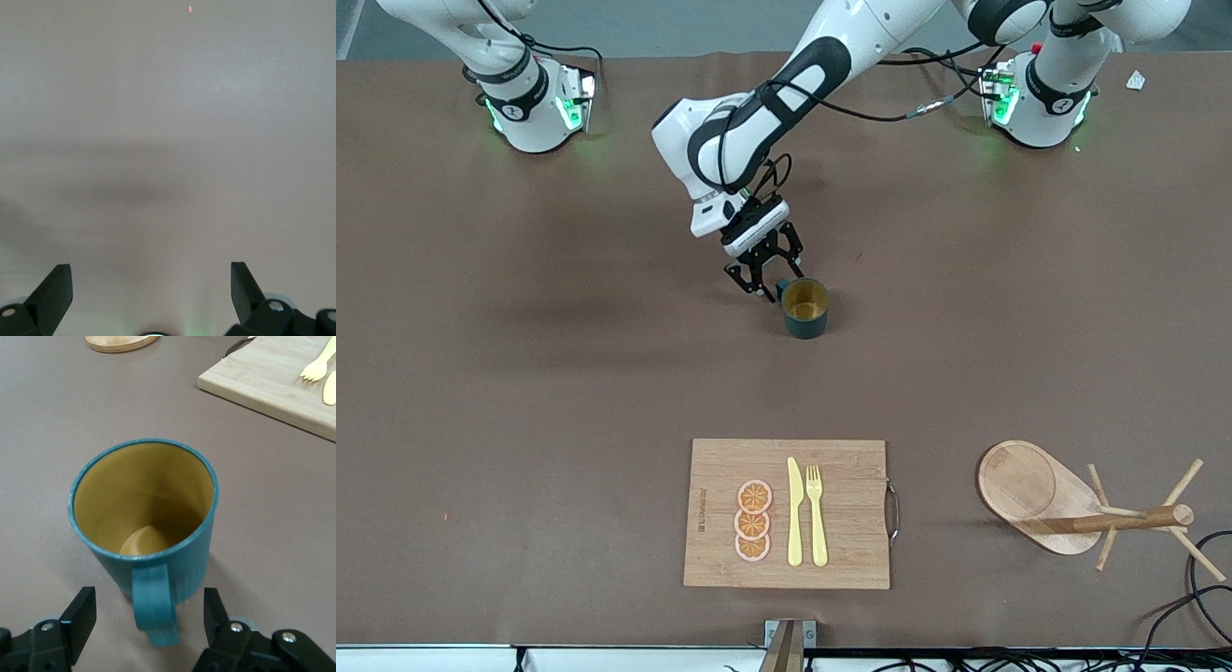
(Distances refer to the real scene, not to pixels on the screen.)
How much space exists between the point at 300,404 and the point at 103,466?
10.12 inches

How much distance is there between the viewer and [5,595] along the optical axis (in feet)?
0.720

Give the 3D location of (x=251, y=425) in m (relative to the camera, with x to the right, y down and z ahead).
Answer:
(0.098, -0.093, 0.321)

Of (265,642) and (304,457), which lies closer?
(265,642)

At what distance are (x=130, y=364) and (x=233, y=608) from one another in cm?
40.0

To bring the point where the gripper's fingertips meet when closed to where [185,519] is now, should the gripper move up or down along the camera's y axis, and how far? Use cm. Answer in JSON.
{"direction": "up", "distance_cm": 5.2}

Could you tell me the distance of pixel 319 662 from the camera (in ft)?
0.297

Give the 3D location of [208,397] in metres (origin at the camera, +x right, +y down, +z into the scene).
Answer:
(0.054, -0.141, 0.362)

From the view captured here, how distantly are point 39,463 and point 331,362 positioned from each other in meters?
0.388

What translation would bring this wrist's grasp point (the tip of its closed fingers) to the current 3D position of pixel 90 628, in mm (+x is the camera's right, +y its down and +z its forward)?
(-31, 4, -17)

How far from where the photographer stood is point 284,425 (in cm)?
31.7

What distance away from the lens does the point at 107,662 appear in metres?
0.184

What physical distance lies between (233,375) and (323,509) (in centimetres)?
21.7

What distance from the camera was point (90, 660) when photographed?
0.186 metres

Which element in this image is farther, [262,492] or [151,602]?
[262,492]

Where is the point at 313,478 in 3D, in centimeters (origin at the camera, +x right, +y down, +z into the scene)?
(14.3, -2.5, 26.6)

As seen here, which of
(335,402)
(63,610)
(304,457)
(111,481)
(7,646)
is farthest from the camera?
(335,402)

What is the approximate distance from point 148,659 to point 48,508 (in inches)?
6.75

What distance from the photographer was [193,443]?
311 millimetres

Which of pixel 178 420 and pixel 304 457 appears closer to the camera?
pixel 304 457

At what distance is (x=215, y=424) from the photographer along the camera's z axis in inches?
12.90

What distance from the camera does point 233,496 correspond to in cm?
26.1

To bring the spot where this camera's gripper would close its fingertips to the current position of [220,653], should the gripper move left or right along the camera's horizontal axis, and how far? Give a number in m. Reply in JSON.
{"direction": "right", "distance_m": 0.029}

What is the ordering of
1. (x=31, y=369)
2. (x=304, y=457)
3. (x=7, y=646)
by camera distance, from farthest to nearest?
(x=31, y=369), (x=304, y=457), (x=7, y=646)

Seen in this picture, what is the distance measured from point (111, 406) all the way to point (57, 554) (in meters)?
0.222

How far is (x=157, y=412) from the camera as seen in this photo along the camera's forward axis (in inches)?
13.91

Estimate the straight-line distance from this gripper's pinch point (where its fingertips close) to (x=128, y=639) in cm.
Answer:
4.7
